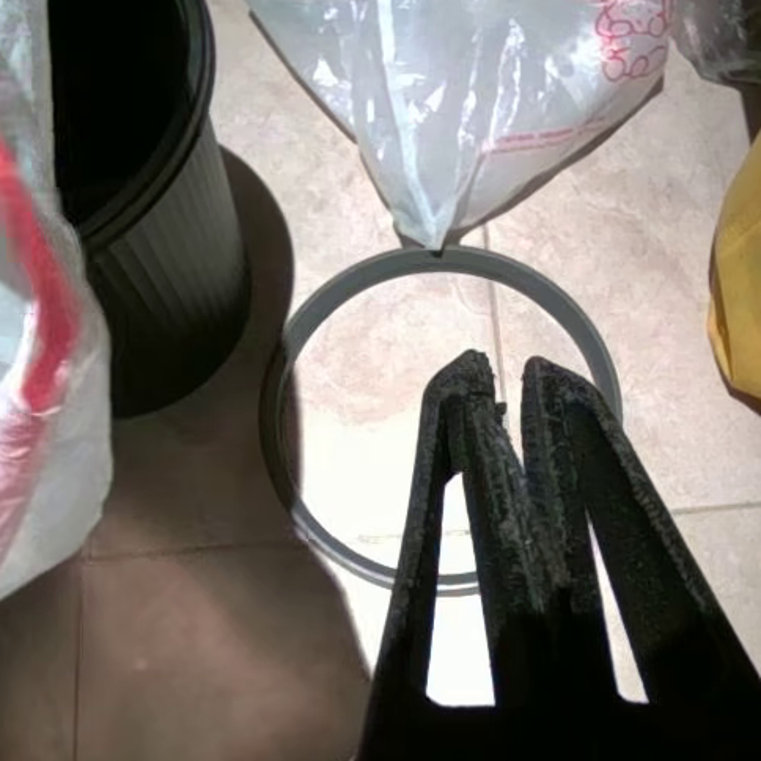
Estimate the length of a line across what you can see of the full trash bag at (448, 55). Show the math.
Actual size ≈ 29.6 cm
Edge pixels: (279, 55), (667, 55)
Size in pixels = 667 − 279 = 388 px
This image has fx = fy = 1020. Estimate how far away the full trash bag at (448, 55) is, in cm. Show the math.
Distance = focal length × actual size / size in pixels = 1020 × 29.6 / 388 = 77.8 cm
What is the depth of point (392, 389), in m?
0.721
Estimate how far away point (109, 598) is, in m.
0.678
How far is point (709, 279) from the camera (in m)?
0.746
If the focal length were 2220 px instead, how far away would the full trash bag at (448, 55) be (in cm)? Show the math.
Distance = focal length × actual size / size in pixels = 2220 × 29.6 / 388 = 169.4 cm
